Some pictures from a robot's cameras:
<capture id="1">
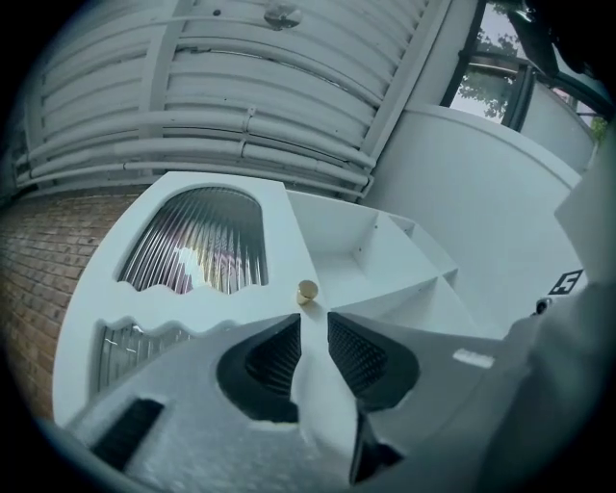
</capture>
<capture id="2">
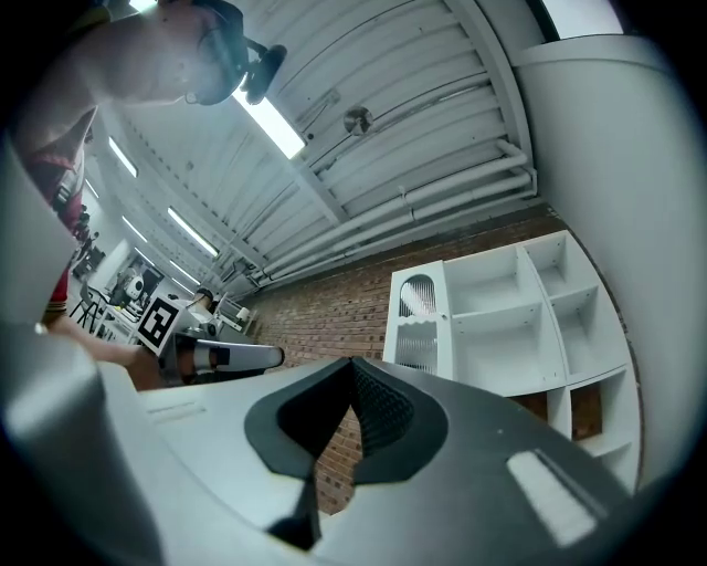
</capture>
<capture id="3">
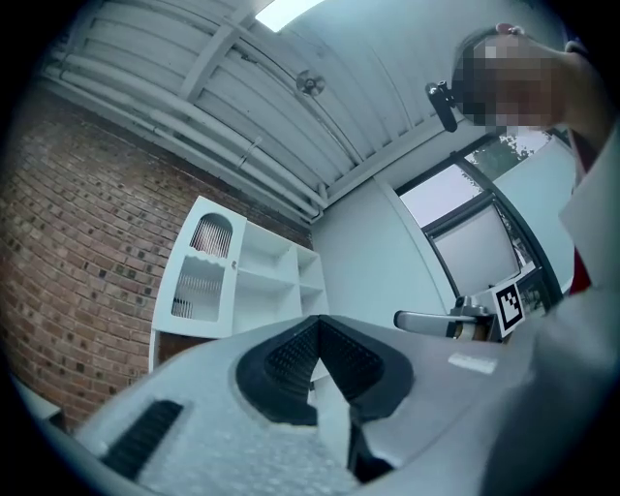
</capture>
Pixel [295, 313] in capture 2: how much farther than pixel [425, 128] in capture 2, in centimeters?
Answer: 94.2 cm behind.
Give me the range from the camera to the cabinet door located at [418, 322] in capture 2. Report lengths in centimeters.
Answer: Approximately 71.6 cm.
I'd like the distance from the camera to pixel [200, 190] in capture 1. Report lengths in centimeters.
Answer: 24.6 cm.
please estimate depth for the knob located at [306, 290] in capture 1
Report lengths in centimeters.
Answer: The depth is 13.8 cm.
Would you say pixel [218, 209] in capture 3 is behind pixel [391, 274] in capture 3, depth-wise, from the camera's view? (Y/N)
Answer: N.
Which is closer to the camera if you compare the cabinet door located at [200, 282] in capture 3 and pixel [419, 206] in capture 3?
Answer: Pretty sure it's the cabinet door located at [200, 282] in capture 3.
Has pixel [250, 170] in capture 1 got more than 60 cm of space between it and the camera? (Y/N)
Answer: Y.
